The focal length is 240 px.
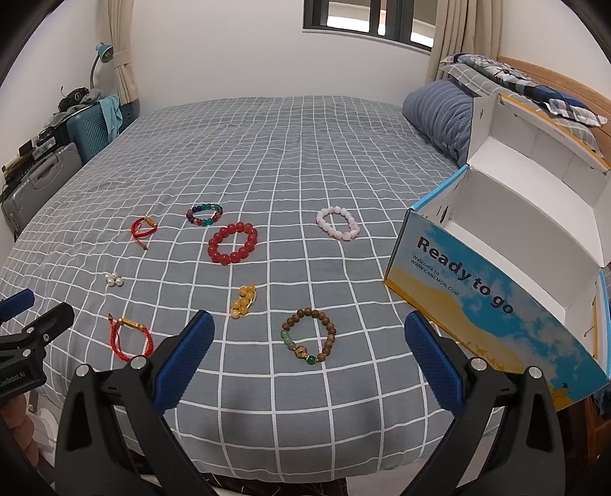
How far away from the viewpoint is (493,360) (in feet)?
0.628

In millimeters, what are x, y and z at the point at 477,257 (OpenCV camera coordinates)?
(149, 8, 174)

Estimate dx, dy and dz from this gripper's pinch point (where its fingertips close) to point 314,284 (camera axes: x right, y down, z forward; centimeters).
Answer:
(0.1, 0.6, 15.2)

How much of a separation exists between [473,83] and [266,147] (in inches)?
31.34

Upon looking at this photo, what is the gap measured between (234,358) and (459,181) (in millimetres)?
398

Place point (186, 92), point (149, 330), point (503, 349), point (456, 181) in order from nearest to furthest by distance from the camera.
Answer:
point (503, 349), point (149, 330), point (456, 181), point (186, 92)

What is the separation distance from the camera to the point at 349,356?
0.211m

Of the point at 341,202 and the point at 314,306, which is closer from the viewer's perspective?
the point at 314,306

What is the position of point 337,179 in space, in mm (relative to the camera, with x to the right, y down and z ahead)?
(56, -152, 497)

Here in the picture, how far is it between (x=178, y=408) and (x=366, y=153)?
720 millimetres

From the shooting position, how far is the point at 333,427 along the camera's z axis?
16.2 cm

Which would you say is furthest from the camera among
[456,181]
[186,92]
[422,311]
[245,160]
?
[186,92]

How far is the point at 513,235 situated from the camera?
0.980ft

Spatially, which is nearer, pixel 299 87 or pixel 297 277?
pixel 297 277

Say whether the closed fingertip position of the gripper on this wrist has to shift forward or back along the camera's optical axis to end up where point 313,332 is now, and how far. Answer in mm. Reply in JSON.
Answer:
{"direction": "forward", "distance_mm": 104}

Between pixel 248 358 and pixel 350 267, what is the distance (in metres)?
0.173

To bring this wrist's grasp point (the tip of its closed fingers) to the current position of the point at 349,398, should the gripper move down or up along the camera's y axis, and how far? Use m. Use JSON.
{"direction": "down", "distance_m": 0.100}

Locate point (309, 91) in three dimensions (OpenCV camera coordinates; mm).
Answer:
(-15, -813, 1023)

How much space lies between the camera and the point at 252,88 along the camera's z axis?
0.986 metres

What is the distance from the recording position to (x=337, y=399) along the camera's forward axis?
0.180 meters

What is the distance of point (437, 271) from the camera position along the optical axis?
21.9 centimetres

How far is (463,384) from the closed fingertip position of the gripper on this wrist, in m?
0.088

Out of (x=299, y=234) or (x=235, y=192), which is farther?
(x=235, y=192)

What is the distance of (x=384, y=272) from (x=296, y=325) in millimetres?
142

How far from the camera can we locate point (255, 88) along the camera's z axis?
98.7 centimetres

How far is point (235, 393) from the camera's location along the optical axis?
177 millimetres

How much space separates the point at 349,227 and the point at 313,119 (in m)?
0.708
